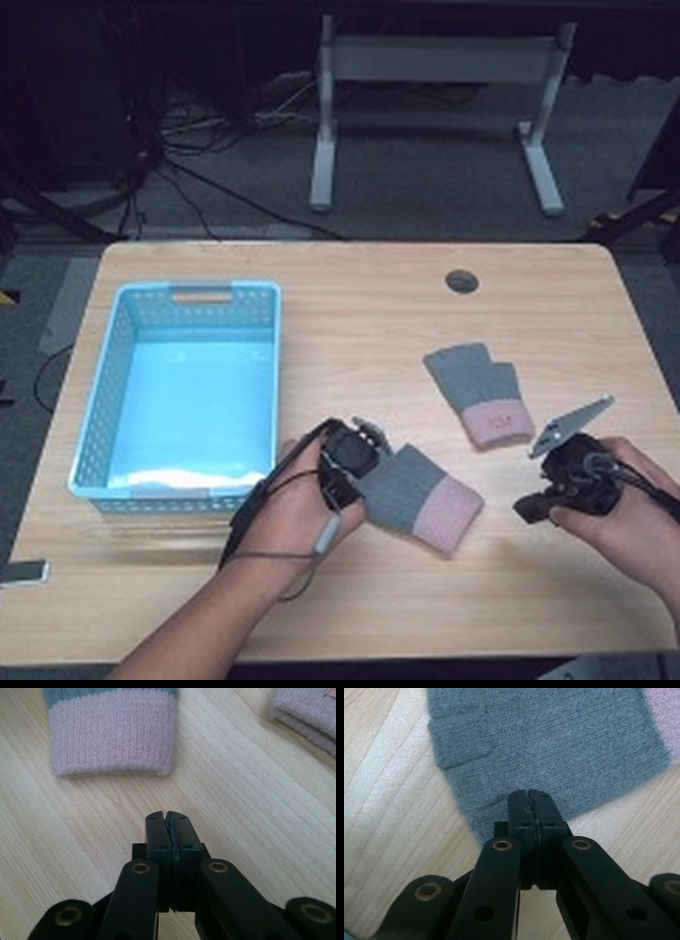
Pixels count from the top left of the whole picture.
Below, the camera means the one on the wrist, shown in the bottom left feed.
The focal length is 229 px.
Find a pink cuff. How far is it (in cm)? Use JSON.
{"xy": [110, 732], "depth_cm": 14.3}
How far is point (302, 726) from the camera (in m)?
0.137
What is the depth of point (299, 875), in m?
0.136
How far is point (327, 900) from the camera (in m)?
0.133
